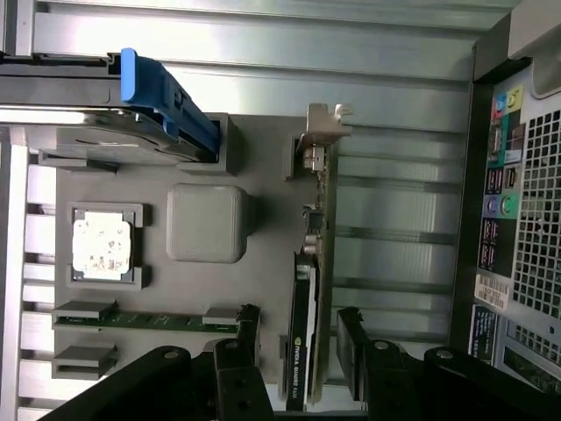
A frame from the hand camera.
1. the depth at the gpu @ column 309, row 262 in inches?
roughly 7.6 in
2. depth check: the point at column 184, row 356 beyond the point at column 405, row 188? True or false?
false
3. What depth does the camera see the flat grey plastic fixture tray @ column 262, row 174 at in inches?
roughly 10.5 in
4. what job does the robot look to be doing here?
picking or placing a graphics card
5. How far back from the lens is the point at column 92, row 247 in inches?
roughly 10.0 in
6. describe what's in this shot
A black gripper reaches over a grey fixture holding computer parts, including an NVIDIA Quadro card, on a ribbed metal surface with a PC case at the right.
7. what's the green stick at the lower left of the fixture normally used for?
computer memory (RAM)
